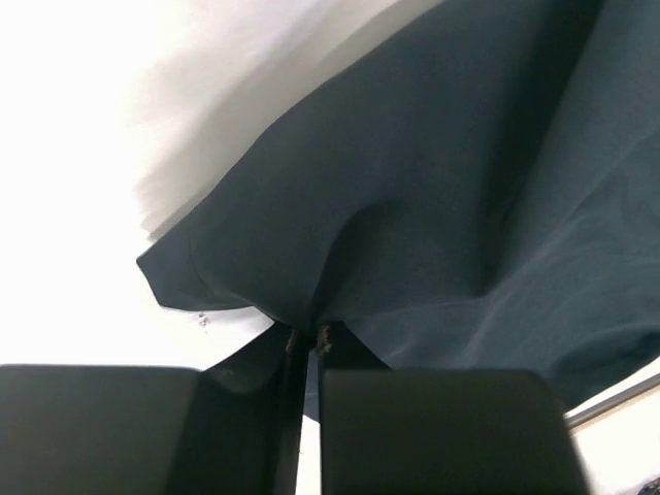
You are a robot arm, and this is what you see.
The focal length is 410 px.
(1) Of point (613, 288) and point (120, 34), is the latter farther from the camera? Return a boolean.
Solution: False
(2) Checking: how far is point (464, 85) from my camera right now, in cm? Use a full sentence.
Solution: Seen from the camera, point (464, 85) lies at a depth of 11.4 cm.
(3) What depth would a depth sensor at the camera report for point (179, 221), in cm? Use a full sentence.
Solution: The range from the camera to point (179, 221) is 11.4 cm.
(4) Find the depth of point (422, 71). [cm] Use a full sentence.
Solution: In camera coordinates, point (422, 71) has a depth of 10.7 cm.
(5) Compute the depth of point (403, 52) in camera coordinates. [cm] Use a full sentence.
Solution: Judging by eye, point (403, 52) is 10.1 cm from the camera.
